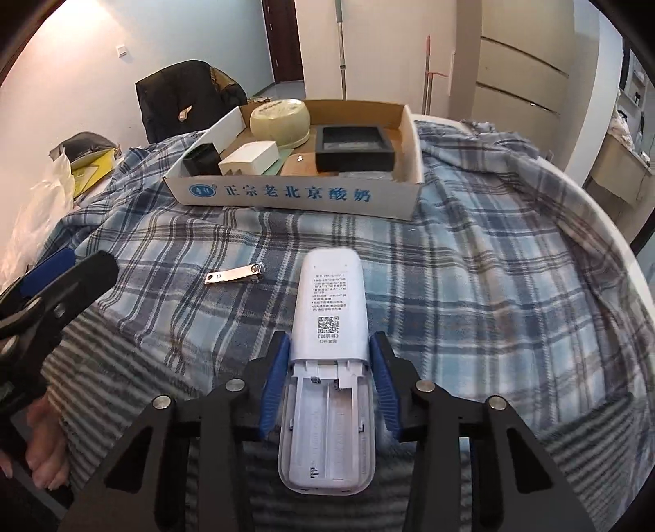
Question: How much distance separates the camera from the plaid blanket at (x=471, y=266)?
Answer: Roughly 0.17 metres.

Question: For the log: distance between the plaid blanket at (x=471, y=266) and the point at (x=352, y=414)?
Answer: Roughly 0.14 metres.

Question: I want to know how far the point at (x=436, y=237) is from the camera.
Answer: Roughly 0.18 metres.

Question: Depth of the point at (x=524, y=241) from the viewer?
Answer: Roughly 0.18 metres.

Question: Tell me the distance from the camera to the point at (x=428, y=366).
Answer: Roughly 0.13 metres.

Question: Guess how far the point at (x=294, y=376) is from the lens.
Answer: Roughly 0.10 metres.

